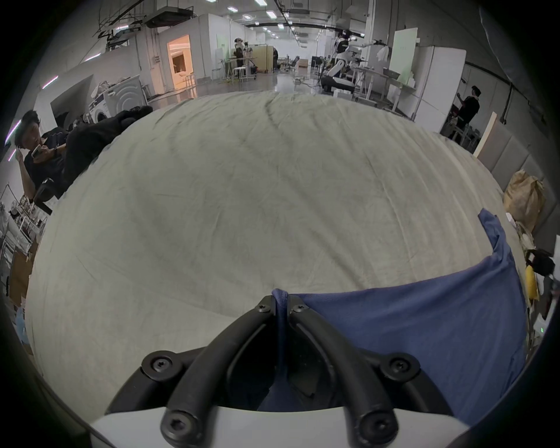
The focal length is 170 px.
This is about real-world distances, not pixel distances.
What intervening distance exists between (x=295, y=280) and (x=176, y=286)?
123 millimetres

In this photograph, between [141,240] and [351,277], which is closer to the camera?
[351,277]

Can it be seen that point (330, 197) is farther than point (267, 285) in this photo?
Yes

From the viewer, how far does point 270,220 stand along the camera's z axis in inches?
7.83

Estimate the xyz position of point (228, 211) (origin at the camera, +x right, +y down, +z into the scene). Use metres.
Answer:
(-0.067, -0.017, 0.209)

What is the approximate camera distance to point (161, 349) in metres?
0.099

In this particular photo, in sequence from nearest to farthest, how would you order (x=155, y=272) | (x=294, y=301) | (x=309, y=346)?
(x=309, y=346)
(x=294, y=301)
(x=155, y=272)

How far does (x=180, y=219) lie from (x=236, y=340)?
7.55 inches

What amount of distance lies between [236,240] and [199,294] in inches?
2.79

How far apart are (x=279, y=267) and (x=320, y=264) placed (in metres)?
0.041

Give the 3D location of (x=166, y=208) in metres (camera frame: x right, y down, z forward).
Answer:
(-0.173, -0.025, 0.215)

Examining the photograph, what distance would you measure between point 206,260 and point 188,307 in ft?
0.177

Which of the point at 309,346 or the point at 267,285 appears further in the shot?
the point at 267,285

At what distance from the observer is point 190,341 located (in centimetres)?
11.0

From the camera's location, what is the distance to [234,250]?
17.2 cm

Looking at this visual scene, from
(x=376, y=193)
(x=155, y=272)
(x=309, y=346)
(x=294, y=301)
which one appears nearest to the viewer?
(x=309, y=346)

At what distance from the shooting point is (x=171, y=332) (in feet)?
0.368

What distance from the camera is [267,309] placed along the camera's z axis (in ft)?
0.284

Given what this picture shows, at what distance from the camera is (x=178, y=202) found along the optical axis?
8.72 inches

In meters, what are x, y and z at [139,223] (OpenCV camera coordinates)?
(-0.215, -0.001, 0.196)

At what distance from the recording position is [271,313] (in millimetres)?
83

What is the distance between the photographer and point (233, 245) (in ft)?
0.579

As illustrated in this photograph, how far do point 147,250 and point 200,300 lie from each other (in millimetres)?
107
